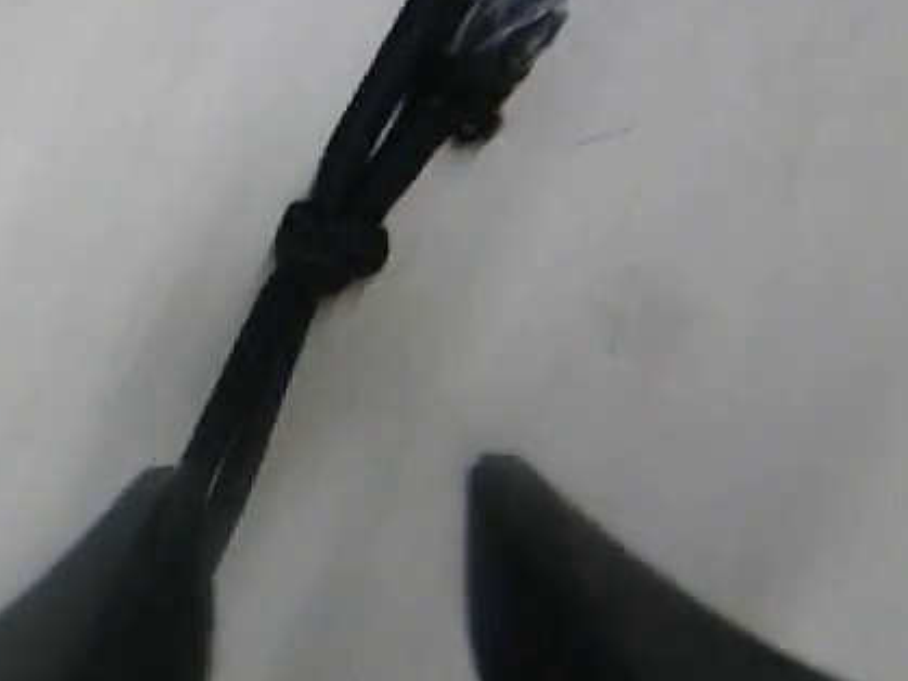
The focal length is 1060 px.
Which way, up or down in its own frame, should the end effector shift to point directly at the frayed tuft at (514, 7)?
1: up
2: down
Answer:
1
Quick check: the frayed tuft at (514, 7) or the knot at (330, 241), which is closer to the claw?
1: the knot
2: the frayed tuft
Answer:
1
